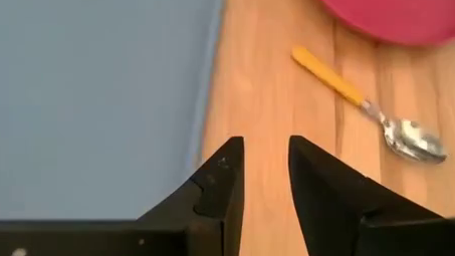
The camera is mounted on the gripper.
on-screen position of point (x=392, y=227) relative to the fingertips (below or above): Below.
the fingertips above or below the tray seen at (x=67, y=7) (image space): Below.
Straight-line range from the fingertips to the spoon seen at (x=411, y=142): 27.5 cm.
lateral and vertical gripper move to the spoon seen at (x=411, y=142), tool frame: 16.6 cm right / 9.9 cm down.
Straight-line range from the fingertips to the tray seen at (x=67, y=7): 36.9 cm.
